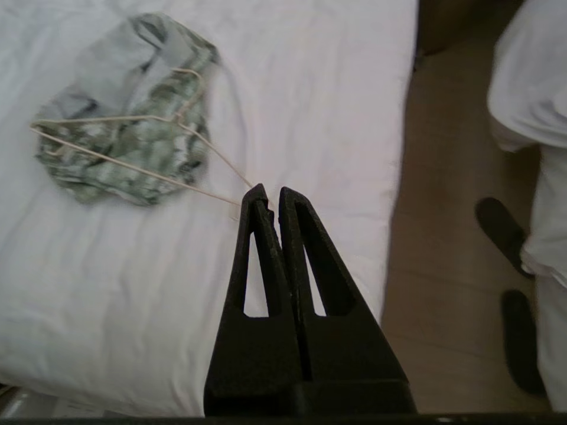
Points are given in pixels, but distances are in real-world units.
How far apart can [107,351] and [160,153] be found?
0.30 metres

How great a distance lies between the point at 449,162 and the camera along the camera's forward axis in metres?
1.39

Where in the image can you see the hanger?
(129, 144)

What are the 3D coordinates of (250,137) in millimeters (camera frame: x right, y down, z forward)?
(-60, -131, 657)

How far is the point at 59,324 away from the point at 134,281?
117 millimetres

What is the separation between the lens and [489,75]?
156.3 cm

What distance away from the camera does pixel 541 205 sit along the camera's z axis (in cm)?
97.6

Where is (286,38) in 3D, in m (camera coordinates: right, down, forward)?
(0.003, -0.350, 0.765)

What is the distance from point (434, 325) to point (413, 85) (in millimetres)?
901

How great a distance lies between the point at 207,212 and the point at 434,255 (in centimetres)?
89.9

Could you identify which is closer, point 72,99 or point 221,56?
point 72,99

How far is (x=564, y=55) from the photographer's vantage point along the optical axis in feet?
3.09

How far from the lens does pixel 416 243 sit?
4.134 feet

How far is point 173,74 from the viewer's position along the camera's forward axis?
65.5 centimetres

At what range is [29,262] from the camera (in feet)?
1.74

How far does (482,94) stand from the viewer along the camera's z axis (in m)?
1.52

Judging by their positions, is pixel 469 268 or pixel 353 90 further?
pixel 469 268

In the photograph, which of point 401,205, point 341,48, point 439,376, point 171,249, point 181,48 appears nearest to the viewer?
point 171,249
